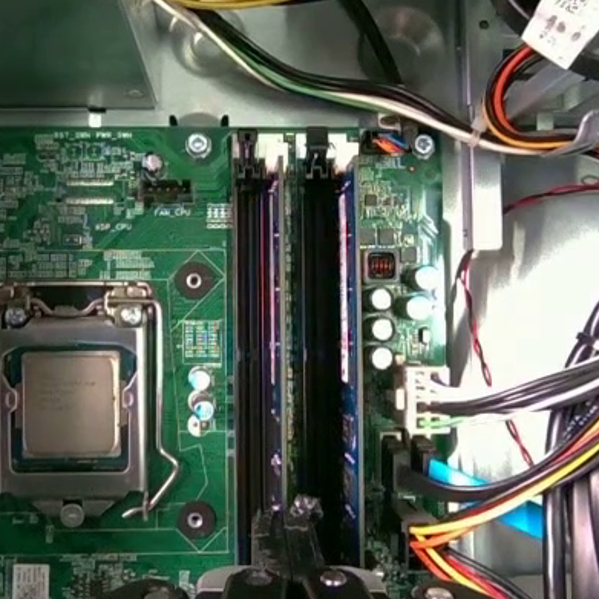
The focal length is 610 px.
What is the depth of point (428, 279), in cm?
18.8
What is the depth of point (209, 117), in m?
0.203
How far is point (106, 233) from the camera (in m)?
0.193
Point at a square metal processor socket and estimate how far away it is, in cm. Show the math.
Position in the image: (71, 388)
Opposite edges: (71, 351), (71, 457)
Span in the image = 457 - 351 = 106 px
Real span ≈ 3.2 cm
Depth = focal length × real span / span in the image = 610 × 3.2 / 106 = 18.4 cm
